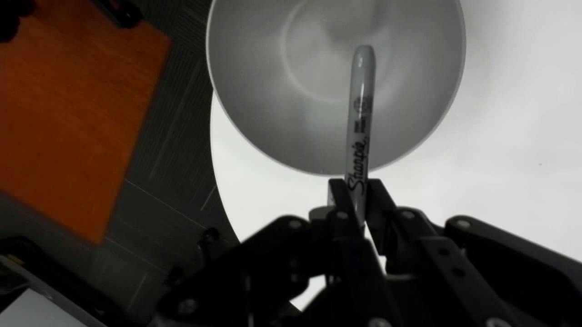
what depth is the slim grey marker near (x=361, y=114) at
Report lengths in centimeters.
15.4cm

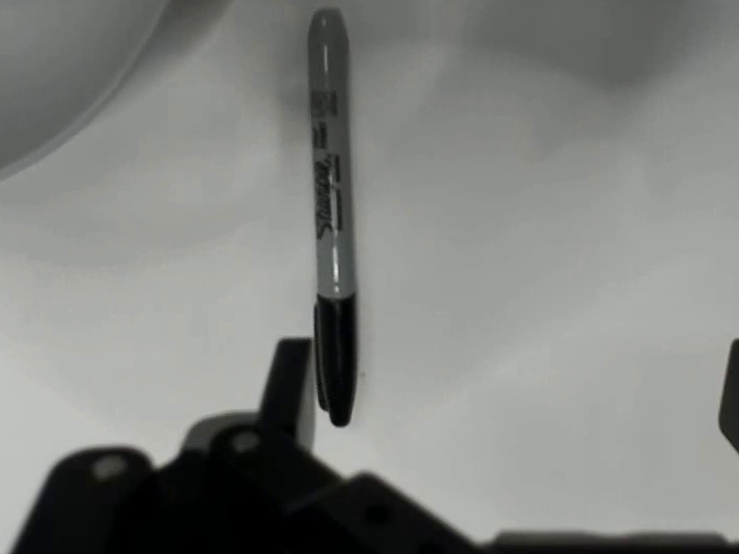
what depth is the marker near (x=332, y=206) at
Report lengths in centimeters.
23.8cm

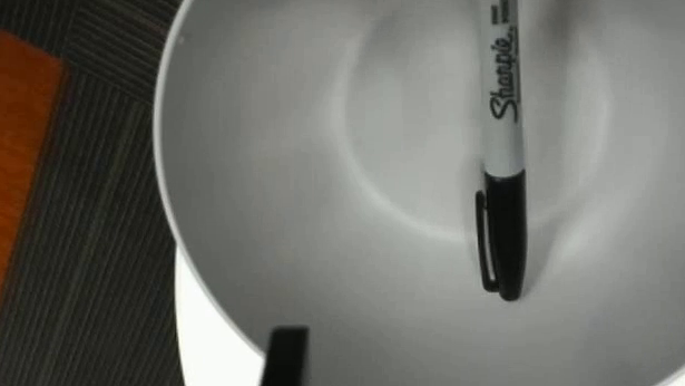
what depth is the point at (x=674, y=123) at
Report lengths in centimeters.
25.2cm

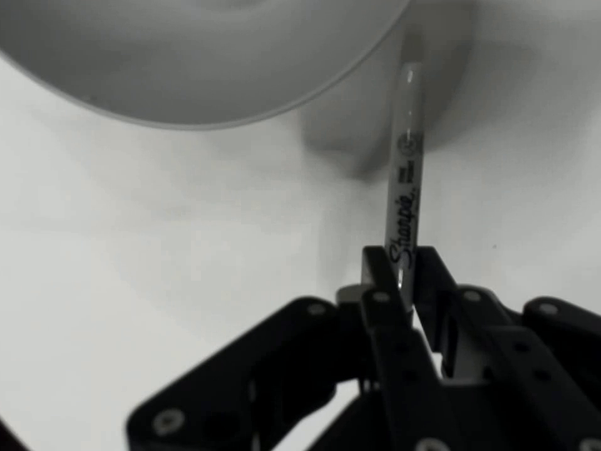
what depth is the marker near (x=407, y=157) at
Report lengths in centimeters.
15.5cm

